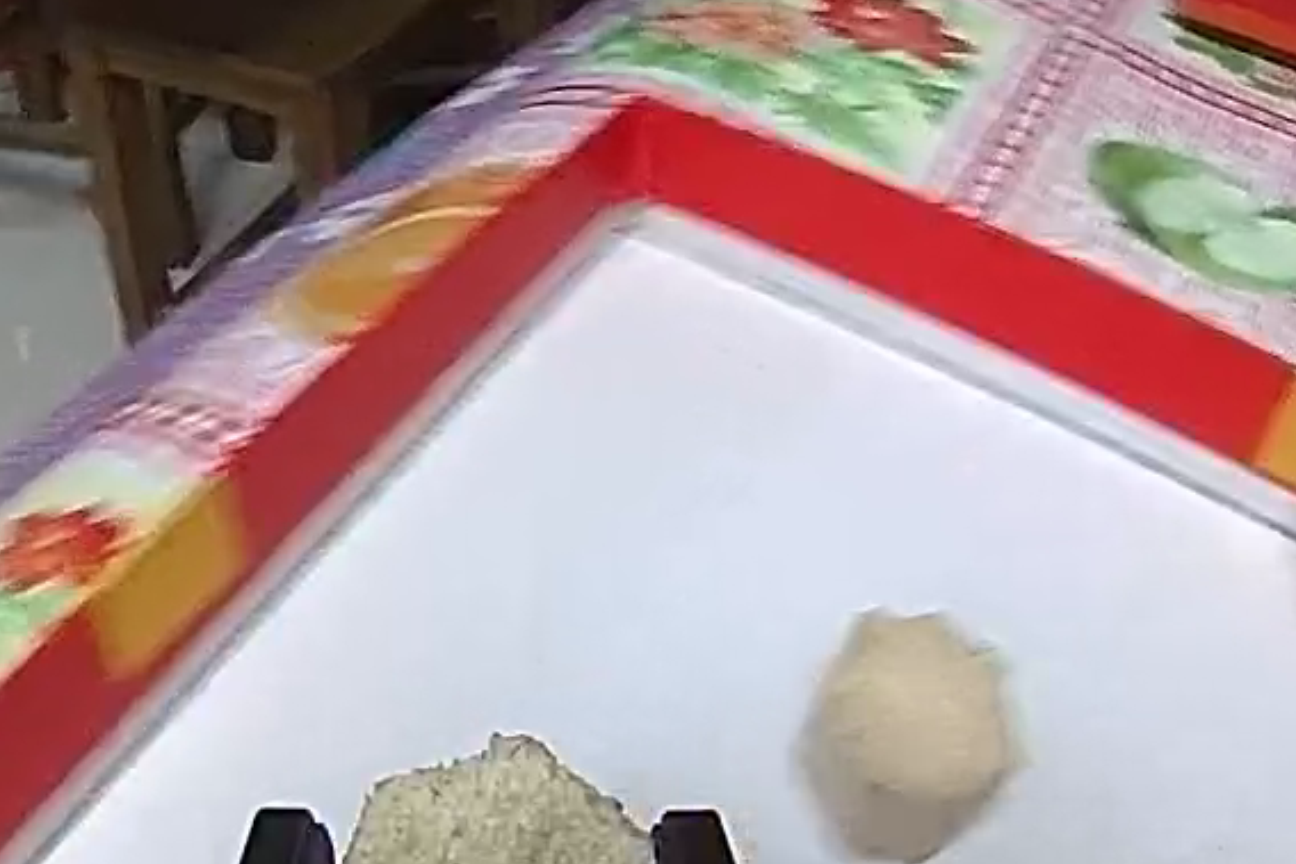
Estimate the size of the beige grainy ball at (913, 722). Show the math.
Physical size: about 2.9 cm
Endpoints: (832, 829), (974, 644)
Size in pixels = sqrt((974 - 832)^2 + (829 - 644)^2) = 233 px
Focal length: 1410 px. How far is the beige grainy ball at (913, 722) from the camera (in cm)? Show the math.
Distance from the camera = focal length * physical size / size in pixels = 1410 * 2.9 / 233 = 17.5 cm
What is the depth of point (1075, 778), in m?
0.182
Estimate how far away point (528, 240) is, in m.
0.230
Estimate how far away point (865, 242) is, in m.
0.236
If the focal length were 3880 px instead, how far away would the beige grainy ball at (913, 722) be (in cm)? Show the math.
Distance from the camera = focal length * physical size / size in pixels = 3880 * 2.9 / 233 = 48.3 cm
